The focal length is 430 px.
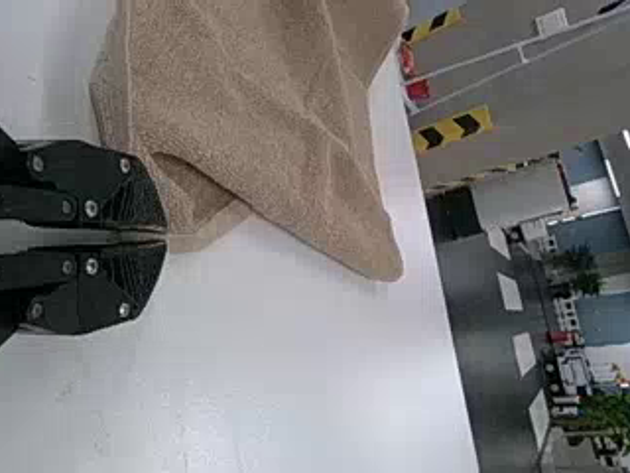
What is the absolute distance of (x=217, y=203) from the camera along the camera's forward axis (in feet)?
0.859

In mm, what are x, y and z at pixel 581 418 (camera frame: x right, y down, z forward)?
(4463, 3049, 7159)

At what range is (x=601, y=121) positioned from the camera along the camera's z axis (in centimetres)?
229.4

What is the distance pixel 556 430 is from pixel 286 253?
322.22 inches

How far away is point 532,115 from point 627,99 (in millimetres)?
462

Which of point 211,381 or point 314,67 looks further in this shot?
point 314,67

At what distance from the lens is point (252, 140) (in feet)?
0.943

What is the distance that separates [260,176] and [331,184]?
0.082 meters

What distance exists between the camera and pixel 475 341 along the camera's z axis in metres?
4.161

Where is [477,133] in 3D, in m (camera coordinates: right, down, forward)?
(0.838, -0.535, 2.210)

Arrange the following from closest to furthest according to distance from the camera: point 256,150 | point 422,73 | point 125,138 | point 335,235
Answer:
1. point 125,138
2. point 256,150
3. point 335,235
4. point 422,73

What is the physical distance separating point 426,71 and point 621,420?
755.3 cm

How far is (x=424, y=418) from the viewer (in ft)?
1.497

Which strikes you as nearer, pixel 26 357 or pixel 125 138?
pixel 26 357

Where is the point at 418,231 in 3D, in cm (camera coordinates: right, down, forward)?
(14.4, -0.7, 59.9)

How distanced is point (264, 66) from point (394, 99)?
1.211 ft

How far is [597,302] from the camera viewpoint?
11.410 meters

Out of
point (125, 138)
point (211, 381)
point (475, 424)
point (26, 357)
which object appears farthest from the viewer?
point (475, 424)

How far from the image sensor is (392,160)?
0.580 meters

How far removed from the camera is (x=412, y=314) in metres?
0.502

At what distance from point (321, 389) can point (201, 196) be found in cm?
16.7

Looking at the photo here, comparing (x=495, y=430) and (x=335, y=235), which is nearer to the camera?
(x=335, y=235)

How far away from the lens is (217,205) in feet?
0.856
